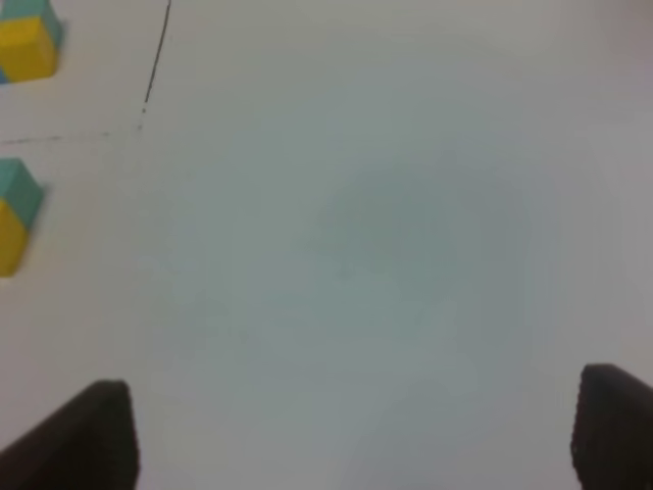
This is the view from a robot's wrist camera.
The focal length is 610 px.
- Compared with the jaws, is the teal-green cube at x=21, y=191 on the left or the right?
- Left
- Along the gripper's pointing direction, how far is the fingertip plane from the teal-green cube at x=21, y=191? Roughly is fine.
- 34cm
